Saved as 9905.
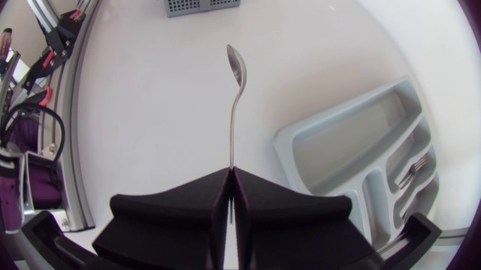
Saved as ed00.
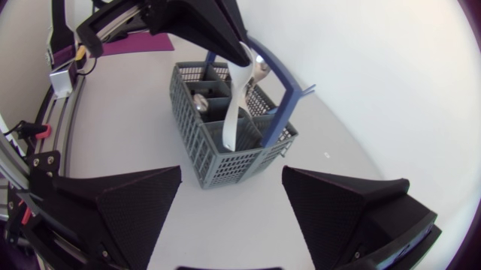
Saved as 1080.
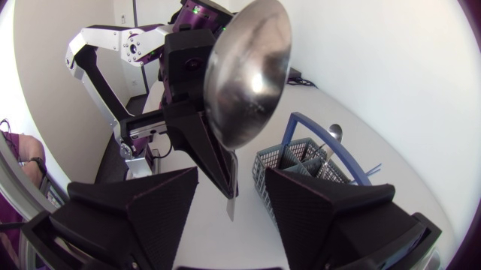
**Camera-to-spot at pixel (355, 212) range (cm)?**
3.7

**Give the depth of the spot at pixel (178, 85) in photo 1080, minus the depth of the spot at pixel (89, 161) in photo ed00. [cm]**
-7.4

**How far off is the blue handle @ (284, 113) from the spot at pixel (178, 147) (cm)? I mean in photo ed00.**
21.5

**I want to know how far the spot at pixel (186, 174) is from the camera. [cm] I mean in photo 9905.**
17.9

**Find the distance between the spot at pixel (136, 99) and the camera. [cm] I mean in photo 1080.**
252.4

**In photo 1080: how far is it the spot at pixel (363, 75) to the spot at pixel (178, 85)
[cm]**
83.4

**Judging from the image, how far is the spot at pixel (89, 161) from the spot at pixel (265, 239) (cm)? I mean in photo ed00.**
34.2

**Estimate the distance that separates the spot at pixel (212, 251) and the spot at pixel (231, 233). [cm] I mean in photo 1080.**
6.1

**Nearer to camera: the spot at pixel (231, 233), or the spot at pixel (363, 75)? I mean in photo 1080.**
spot at pixel (231, 233)

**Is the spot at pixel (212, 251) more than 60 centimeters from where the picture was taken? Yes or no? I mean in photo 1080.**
No

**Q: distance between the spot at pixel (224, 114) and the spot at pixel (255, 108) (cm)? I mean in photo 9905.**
3.9

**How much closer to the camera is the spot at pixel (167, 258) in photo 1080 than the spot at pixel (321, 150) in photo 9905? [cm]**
13.7

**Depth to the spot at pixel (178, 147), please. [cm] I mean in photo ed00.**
31.5

